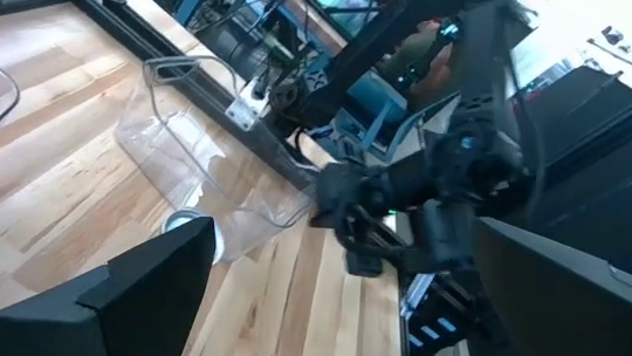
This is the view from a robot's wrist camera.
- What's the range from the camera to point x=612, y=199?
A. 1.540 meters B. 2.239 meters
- B.
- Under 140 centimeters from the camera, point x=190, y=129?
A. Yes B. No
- A.
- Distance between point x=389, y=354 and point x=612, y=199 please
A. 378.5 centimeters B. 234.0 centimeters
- B.
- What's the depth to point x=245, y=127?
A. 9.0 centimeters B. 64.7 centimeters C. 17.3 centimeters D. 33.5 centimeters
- B.
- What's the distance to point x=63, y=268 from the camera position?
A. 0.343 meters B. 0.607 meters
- A.
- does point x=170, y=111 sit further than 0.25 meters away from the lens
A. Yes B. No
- A.
